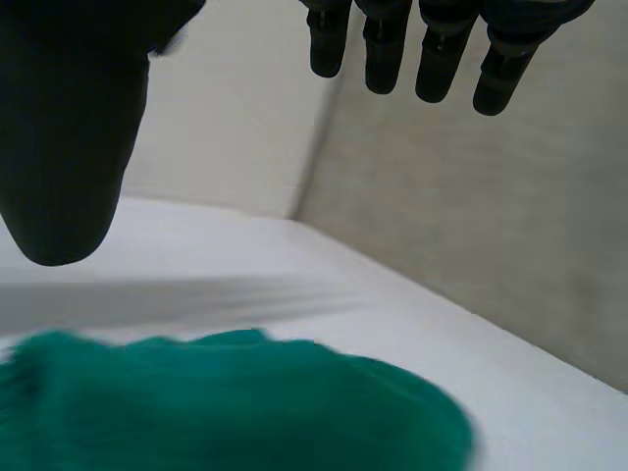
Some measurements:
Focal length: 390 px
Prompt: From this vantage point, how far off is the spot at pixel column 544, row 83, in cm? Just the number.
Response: 60.1

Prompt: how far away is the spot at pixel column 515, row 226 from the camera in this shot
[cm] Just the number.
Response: 61.4

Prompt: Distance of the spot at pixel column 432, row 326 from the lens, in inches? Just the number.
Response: 19.3

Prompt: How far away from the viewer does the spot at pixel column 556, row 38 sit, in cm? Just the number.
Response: 59.3

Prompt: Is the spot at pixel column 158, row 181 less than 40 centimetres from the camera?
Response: Nope.

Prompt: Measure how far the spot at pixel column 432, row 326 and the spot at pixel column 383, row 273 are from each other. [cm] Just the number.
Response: 18.0

